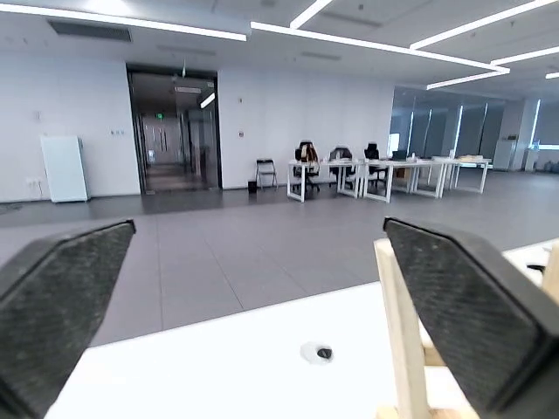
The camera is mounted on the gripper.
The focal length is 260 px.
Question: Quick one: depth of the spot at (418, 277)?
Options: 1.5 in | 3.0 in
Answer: 3.0 in

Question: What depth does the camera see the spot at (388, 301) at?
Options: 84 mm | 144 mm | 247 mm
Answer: 247 mm

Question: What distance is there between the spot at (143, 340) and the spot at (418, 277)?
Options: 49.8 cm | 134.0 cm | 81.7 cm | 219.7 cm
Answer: 49.8 cm

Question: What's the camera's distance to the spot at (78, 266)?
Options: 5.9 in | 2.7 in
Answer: 2.7 in

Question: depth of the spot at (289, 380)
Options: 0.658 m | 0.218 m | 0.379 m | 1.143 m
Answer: 0.379 m

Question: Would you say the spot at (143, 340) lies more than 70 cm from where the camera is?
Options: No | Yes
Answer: No

